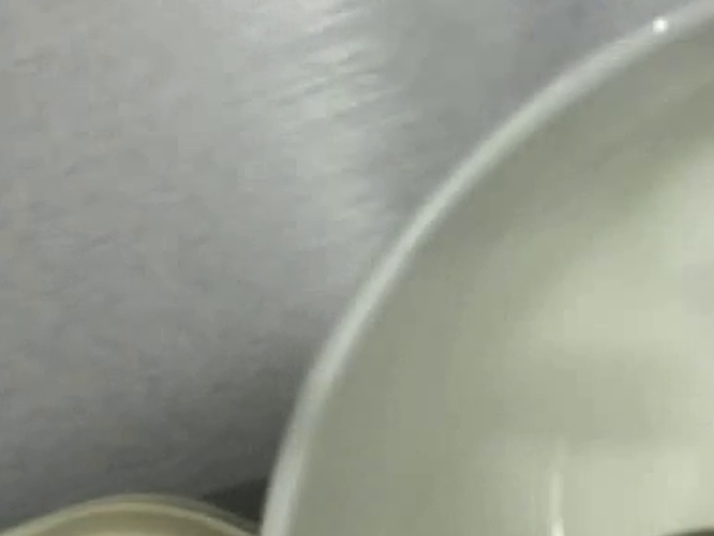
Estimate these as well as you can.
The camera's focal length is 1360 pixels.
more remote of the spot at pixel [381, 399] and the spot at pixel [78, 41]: the spot at pixel [78, 41]
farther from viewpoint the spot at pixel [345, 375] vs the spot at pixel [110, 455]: the spot at pixel [110, 455]
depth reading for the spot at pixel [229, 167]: 23.4 centimetres
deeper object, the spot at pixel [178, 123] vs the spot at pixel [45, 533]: the spot at pixel [178, 123]
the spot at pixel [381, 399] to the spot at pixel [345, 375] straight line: 1.7 centimetres
